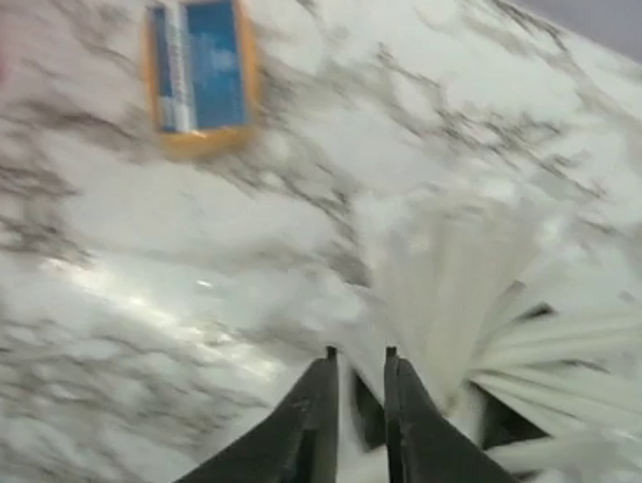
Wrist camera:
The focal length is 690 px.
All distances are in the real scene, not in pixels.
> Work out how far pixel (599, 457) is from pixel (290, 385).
243 mm
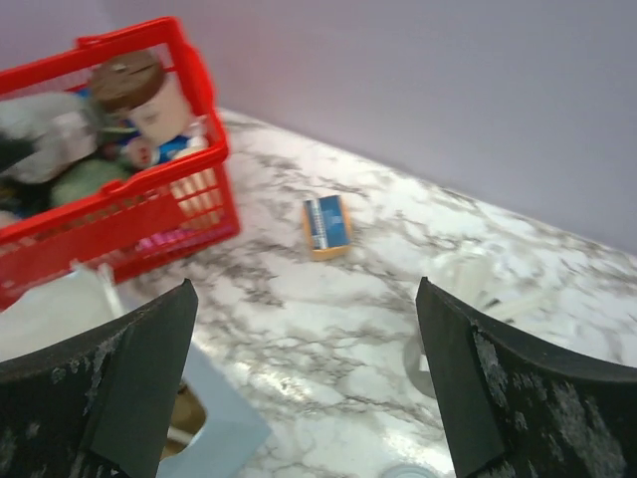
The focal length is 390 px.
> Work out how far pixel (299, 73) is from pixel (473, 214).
390 mm
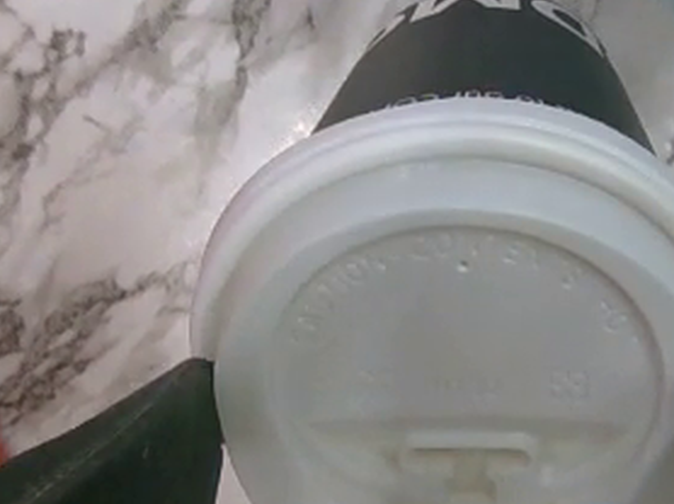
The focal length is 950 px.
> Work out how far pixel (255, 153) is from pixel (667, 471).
241 mm
